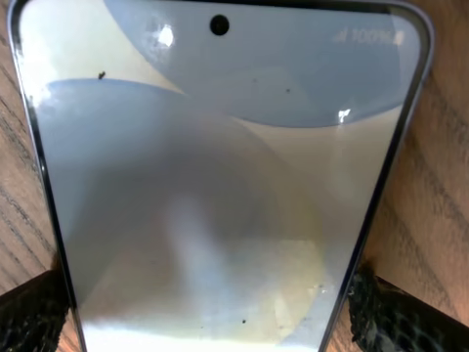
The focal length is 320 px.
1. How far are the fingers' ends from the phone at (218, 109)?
Approximately 2.2 inches.
